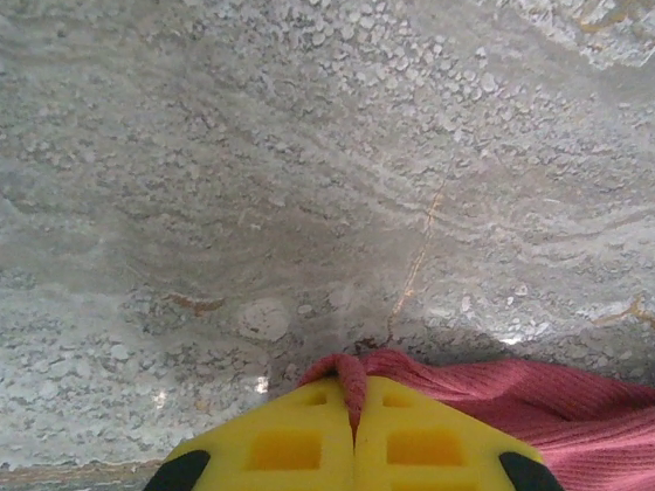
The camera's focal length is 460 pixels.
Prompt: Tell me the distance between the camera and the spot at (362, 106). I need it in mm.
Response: Along the camera's viewing axis, the spot at (362, 106) is 84mm out.

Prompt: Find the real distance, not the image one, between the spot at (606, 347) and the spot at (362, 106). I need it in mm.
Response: In the real scene, the spot at (606, 347) and the spot at (362, 106) are separated by 88mm, point to point.

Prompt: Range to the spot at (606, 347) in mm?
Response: The scene depth at the spot at (606, 347) is 114mm.

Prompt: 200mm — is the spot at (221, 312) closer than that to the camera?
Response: Yes

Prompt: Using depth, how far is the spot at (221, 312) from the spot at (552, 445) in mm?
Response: The actual distance between the spot at (221, 312) and the spot at (552, 445) is close to 83mm.

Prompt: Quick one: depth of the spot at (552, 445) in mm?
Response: The spot at (552, 445) is at a depth of 107mm.

